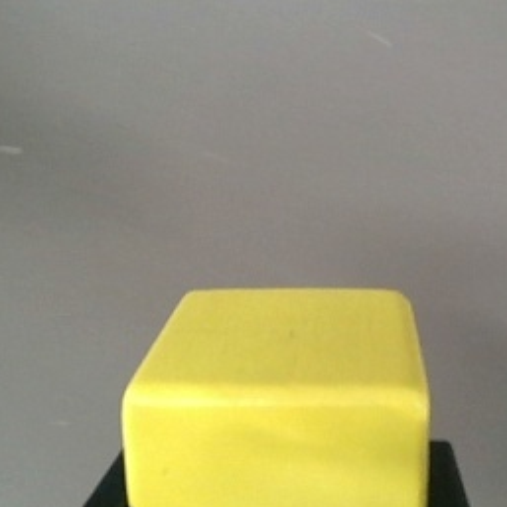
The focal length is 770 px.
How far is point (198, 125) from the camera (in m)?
0.367
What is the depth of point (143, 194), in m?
0.377
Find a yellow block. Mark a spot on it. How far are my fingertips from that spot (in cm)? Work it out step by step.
Where the fingertips would meet: pixel (293, 482), depth: about 16.4 cm
Yellow block: pixel (275, 403), depth: about 12.0 cm
Forward = object depth - fingertip depth = 12.0 - 16.4 = -4.4 cm
Right of the fingertips: about 0.0 cm
Down from the fingertips: about -2.9 cm
Distance = sqrt(forward^2 + right^2 + down^2) = sqrt((-4.4)^2 + 0.0^2 + (-2.9)^2) = 5.3 cm
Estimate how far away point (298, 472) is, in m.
0.122
